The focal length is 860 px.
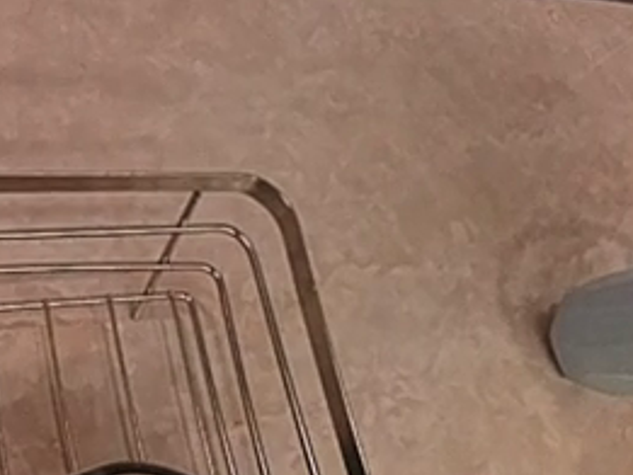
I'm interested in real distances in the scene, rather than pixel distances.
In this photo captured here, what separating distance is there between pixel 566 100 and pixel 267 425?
375mm

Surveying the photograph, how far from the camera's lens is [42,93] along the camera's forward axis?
0.44 meters

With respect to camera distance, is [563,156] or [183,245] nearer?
[183,245]

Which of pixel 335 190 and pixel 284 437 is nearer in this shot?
pixel 284 437

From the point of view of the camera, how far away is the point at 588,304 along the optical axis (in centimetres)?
49.5

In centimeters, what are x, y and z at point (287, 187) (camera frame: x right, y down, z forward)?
(-1.7, -2.8, 48.8)

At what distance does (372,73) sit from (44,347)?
0.933 feet

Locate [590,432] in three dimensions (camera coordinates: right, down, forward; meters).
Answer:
(0.172, 0.126, 0.517)

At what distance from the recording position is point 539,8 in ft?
2.25

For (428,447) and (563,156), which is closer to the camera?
(428,447)

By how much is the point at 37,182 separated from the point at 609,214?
41.4cm

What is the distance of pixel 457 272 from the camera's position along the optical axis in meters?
0.52

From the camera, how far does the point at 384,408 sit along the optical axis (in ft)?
1.50

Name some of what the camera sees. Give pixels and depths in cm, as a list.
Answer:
- light blue mug (619, 330): 46.5 cm
- dish rack (314, 364): 44.5 cm

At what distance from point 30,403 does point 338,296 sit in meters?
0.18

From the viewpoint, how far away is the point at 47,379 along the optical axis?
379 mm

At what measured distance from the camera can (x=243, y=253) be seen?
1.500ft

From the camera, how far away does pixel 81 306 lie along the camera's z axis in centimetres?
40.1
